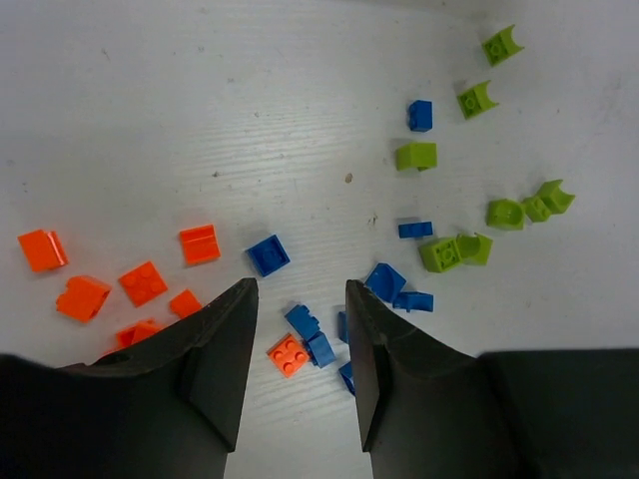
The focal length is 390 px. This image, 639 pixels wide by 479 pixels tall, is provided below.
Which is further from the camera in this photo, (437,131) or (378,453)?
(437,131)

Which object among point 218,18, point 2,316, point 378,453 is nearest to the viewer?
point 378,453

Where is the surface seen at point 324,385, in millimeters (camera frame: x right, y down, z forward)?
(2, 75, 208)

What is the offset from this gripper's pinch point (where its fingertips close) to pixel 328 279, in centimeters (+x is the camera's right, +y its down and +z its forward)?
(1.0, 0.2, 6.0)

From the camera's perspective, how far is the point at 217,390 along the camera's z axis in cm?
9.2

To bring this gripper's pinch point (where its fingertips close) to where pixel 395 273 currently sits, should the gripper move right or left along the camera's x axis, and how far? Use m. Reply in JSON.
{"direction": "right", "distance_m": 0.046}

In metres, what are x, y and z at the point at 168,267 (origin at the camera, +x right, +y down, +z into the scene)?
(-0.073, 0.011, 0.185)

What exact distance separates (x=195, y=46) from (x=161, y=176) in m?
0.067

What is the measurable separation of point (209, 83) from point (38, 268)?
0.113m

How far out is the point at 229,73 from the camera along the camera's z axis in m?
0.195

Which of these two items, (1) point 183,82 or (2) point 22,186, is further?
(1) point 183,82

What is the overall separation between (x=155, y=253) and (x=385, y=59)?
0.164 metres

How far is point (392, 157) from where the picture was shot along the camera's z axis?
0.223 m

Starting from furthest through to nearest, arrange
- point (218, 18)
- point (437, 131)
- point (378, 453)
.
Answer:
point (437, 131), point (218, 18), point (378, 453)

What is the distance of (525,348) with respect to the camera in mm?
249

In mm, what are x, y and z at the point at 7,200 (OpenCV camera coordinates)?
(-135, -19, 166)

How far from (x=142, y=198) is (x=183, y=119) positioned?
4.3 cm

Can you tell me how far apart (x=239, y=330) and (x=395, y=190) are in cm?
13.8

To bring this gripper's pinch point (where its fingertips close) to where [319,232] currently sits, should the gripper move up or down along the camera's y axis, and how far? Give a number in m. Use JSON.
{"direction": "up", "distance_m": 0.023}

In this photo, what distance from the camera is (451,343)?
232mm

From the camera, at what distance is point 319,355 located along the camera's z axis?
0.200 m

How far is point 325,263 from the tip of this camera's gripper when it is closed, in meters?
0.061

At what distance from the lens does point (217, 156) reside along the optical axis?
0.633ft

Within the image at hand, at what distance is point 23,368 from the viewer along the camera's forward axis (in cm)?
3.7

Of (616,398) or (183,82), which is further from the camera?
(183,82)

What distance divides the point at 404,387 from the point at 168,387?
37mm

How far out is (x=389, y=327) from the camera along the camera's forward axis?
94 mm
